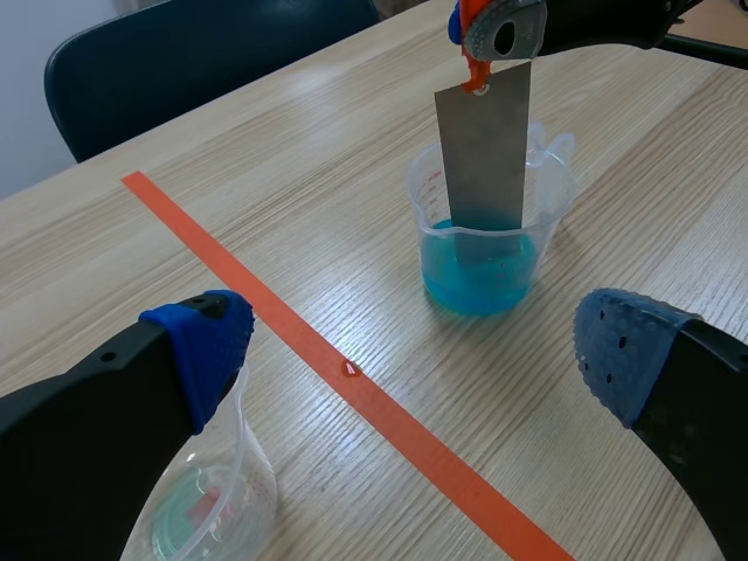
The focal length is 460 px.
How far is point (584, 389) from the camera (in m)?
0.264
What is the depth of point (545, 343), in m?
0.287
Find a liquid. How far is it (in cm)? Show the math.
Location: (486, 286)
Edges: (423, 275), (532, 275)
Span in the image = 532 - 423 = 109 px
True span ≈ 6.7 cm
Depth = focal length * true span / span in the image = 460 * 6.7 / 109 = 28.3 cm
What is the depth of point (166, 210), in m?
0.404
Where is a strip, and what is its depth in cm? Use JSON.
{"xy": [497, 517], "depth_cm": 22.5}
